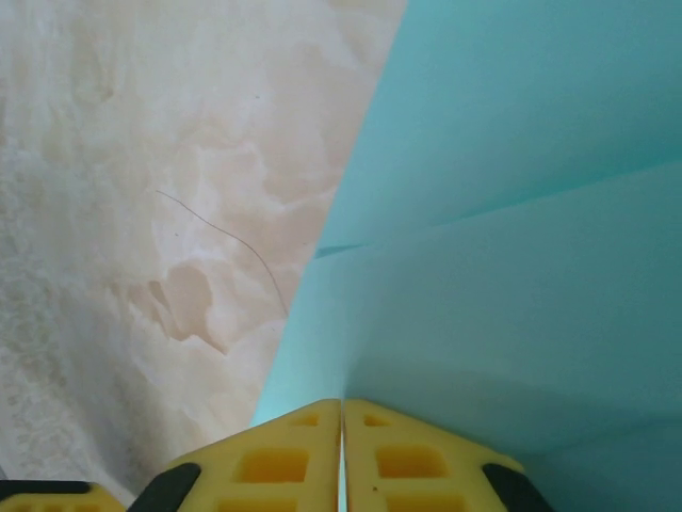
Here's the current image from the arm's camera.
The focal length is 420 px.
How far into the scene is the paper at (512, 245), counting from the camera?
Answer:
65 mm.
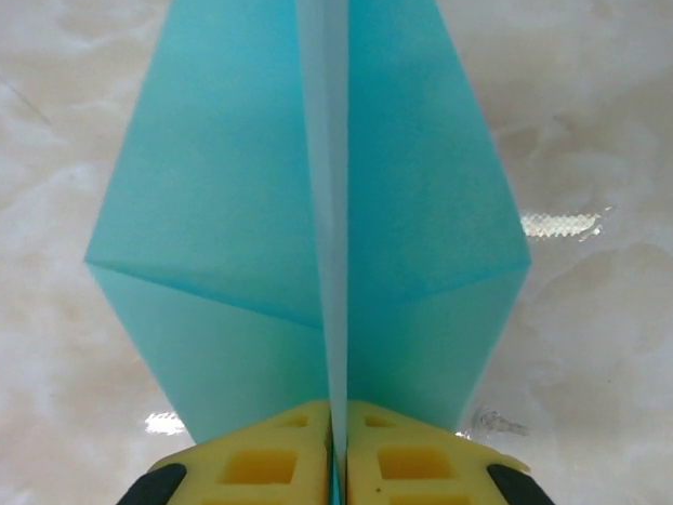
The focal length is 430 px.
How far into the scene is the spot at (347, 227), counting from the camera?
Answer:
95 mm.
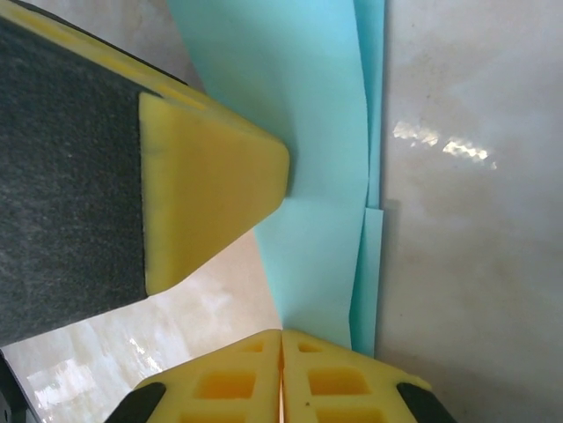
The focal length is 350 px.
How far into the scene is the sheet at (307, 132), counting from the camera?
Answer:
81 mm.
